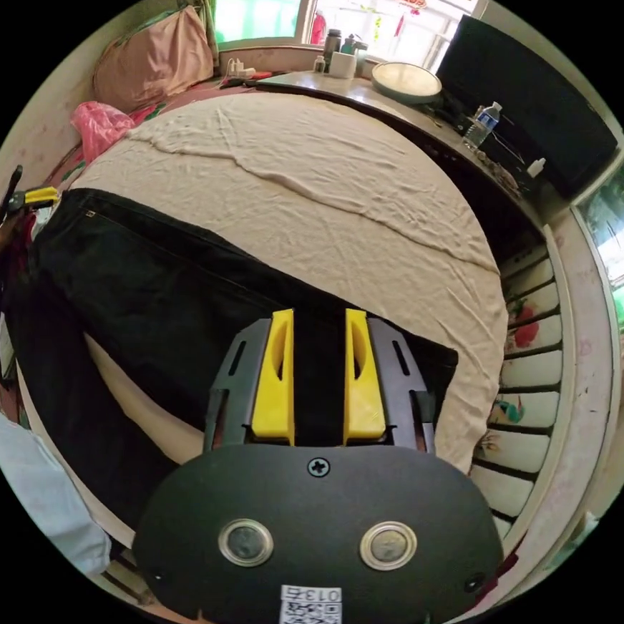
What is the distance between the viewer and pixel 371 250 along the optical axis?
1.034 feet

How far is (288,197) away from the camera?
0.326 m

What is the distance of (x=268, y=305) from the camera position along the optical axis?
0.260m

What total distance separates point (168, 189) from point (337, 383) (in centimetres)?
48.0

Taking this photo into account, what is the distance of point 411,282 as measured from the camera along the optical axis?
0.309m

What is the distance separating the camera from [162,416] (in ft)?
0.689

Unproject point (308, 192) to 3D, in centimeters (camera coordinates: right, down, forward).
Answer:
(-0.7, -21.9, 33.3)

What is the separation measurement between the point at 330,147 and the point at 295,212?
0.815ft

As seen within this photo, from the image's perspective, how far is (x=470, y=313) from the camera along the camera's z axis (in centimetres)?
31.0

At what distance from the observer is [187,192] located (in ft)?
1.013

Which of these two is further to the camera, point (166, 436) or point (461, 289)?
point (461, 289)

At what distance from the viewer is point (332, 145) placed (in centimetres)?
39.1

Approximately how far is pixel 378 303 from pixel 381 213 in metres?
0.185

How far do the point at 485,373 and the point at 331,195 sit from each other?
0.445m

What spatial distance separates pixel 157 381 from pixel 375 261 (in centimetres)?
36.8

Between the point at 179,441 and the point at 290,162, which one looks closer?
the point at 179,441

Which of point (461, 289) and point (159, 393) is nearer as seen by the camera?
point (159, 393)

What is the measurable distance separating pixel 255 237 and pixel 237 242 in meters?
0.028

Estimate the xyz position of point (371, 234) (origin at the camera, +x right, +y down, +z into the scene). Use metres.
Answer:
(0.102, -0.135, 0.325)

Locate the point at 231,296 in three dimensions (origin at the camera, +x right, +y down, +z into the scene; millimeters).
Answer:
(-109, -21, 258)

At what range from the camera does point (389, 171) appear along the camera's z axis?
0.389m
